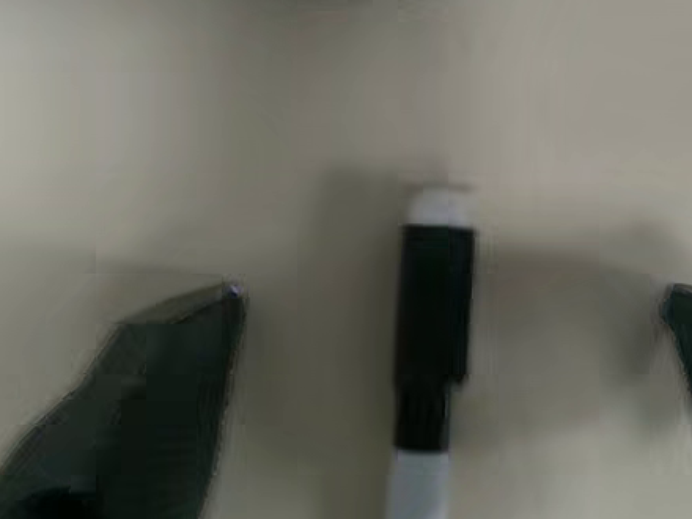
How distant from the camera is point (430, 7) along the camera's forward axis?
0.334 feet

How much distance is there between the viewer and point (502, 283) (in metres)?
0.097

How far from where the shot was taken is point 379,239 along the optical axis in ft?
0.322

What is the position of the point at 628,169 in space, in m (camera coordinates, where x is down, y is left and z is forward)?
(-0.015, -0.047, 0.098)

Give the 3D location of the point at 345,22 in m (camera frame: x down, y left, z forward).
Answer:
(-0.039, 0.000, 0.102)

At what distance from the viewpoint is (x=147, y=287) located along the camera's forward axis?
100 mm

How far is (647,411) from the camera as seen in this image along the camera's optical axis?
94 millimetres

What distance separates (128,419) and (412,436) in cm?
4.0

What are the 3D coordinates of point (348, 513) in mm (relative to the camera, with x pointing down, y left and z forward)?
(38, 0, 94)

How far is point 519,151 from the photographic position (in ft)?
0.325

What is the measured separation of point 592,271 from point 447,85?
0.038 m

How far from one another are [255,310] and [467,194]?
0.038 metres

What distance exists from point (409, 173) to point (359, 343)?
1.11 inches

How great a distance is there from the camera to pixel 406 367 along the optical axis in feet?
0.296

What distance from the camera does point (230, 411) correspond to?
0.096 meters

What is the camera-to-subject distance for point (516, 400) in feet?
0.313

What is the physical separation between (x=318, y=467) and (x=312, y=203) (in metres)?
0.041
